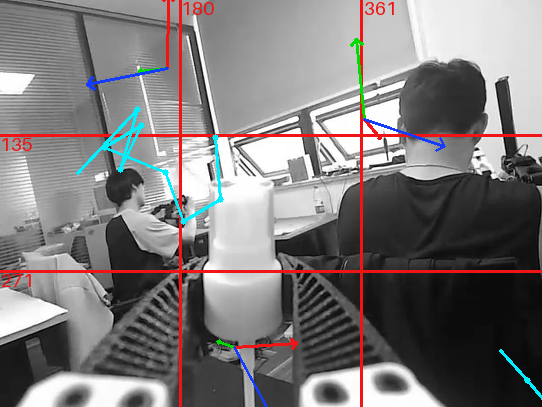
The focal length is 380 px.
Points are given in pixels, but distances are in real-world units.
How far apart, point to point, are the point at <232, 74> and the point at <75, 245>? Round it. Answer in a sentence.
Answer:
My estimate is 6 feet.
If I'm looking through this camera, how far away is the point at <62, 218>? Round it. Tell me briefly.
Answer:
Somewhere near 10 feet.
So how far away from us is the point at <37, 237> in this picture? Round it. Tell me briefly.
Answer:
About 9 feet from the camera.
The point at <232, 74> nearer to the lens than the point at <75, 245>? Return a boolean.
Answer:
False
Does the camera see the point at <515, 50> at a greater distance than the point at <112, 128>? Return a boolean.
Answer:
False
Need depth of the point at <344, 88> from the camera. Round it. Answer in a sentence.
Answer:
It's about 9 feet away.
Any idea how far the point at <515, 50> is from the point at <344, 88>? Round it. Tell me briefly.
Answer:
Around 3 feet, point to point.
